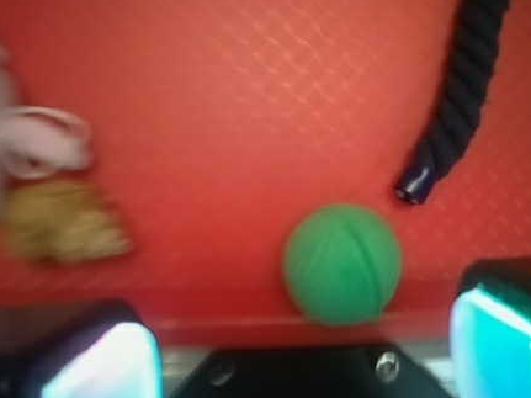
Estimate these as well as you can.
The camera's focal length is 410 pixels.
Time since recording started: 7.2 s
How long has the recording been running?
7.2 seconds

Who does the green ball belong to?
I can't tell from the photo who owns it.

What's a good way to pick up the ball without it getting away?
Grip it gently around its middle so it doesn't roll.

I'm curious how wide the green ball at pixel (343, 263) is. I need it in millimeters.
40 millimetres

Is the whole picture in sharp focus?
No, the picture is rather soft, and the things at the left edge are especially blurry.

